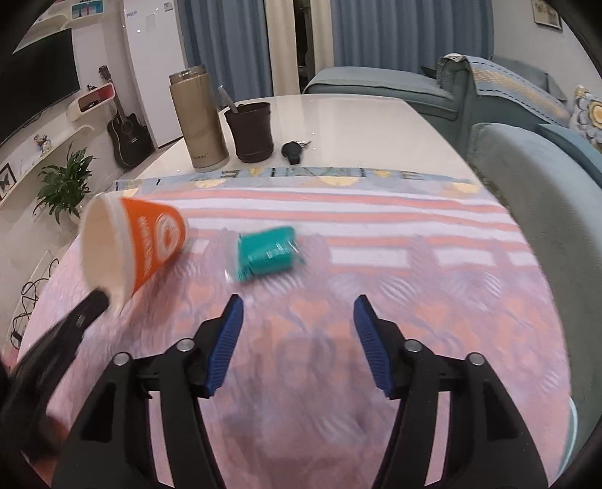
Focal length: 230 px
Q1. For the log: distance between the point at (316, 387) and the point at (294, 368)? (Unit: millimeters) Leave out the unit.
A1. 21

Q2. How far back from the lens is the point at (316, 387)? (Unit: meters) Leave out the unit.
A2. 0.135

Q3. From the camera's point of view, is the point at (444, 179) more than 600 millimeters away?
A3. no

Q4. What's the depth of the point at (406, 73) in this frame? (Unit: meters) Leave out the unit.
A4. 1.170

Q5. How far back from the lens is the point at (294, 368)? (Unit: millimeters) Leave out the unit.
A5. 145

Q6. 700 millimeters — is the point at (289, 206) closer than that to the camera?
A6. yes

